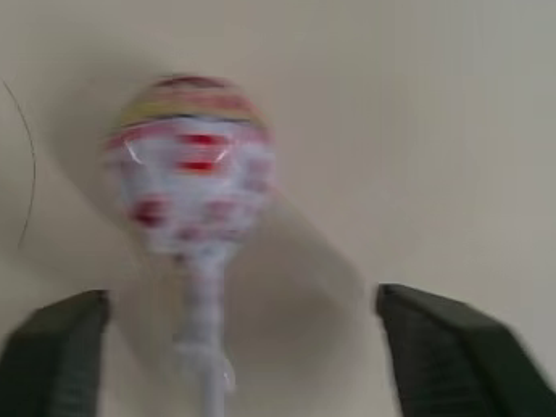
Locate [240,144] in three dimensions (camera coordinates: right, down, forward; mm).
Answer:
(-6, -9, 93)

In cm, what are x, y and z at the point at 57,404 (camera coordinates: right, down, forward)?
(-2.4, 2.1, 6.6)

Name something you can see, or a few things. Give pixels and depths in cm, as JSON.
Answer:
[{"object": "pinkish-white lollipop", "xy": [189, 168], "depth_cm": 9.0}]

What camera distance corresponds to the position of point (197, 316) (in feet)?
0.320

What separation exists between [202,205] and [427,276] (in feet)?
0.140

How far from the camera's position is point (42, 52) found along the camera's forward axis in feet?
0.351

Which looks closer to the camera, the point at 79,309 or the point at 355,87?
the point at 79,309

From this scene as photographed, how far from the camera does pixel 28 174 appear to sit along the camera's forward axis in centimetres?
10.4

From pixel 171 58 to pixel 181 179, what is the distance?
30 mm

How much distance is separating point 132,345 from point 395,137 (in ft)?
0.186

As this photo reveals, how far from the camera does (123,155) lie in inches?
3.59

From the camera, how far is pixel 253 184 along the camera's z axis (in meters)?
0.095

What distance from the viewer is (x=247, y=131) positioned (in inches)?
3.73

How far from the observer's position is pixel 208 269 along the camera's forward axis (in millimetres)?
96

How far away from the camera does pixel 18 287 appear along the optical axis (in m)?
0.100
